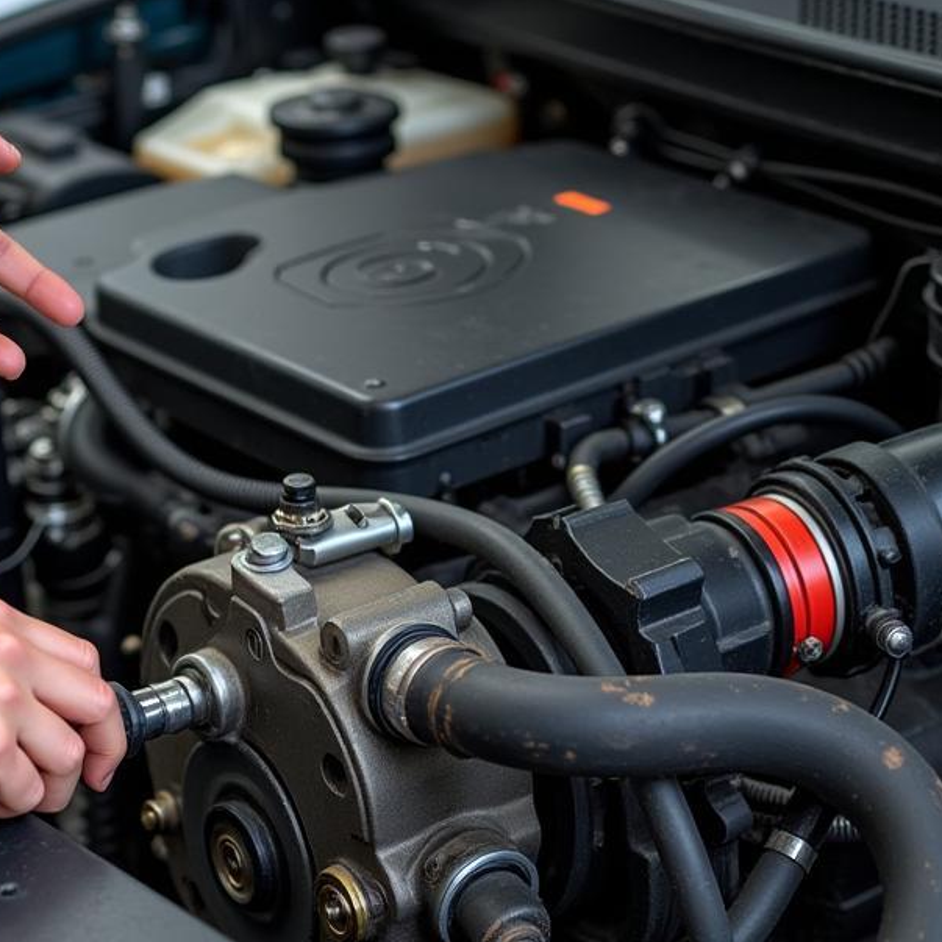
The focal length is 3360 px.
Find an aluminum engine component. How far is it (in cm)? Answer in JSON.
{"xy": [314, 770], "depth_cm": 155.2}
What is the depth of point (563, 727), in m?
1.447
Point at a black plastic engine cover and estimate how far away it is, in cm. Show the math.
Pixel: (471, 308)
Endpoints: (111, 347), (867, 271)
Size in the image = sqrt((867 - 111)**2 + (347 - 271)**2) = 760 px
Physical size ~ 41.7 cm
Distance = focal length * physical size / size in the image = 3360 * 41.7 / 760 = 184.4 cm
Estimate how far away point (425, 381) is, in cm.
172.6
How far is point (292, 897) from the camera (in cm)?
160.0
